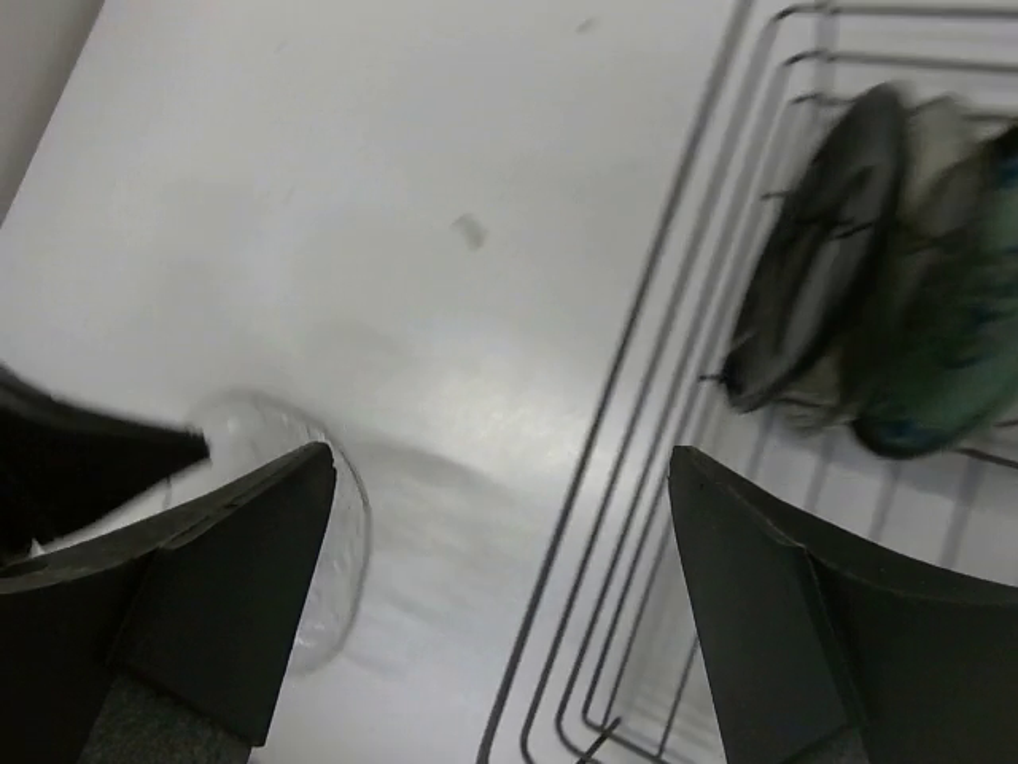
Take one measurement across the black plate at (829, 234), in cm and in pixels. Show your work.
Physical span ~ 13.7 cm
Edge pixels: (747, 410), (898, 89)
Span in the image = sqrt((898 - 747)**2 + (410 - 89)**2) = 355 px
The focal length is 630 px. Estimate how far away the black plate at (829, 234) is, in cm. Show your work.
Distance from the camera = focal length * physical span / span in the image = 630 * 13.7 / 355 = 24.3 cm
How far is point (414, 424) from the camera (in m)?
0.416
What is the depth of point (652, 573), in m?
0.341
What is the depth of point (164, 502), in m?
0.480
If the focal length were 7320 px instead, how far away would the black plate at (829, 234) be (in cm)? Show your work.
Distance from the camera = focal length * physical span / span in the image = 7320 * 13.7 / 355 = 282.5 cm
